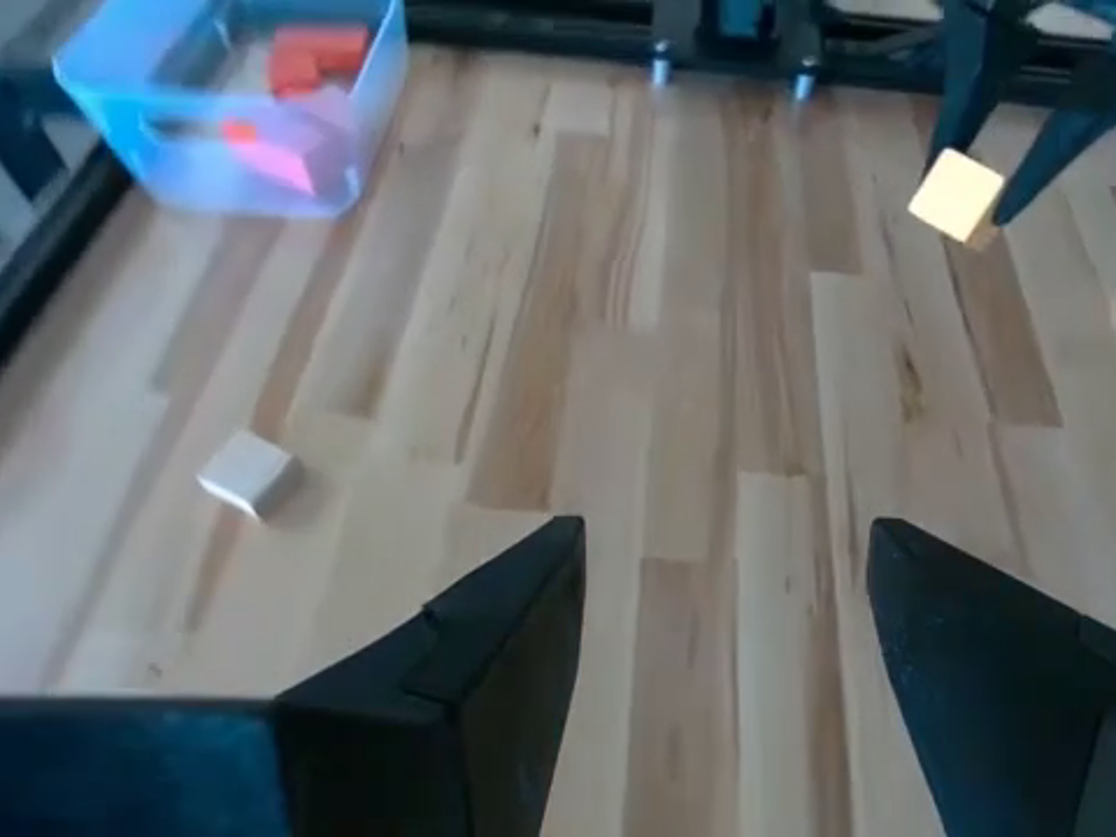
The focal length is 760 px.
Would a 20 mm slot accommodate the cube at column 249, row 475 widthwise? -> No.
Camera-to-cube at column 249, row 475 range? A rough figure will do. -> ~333 mm.
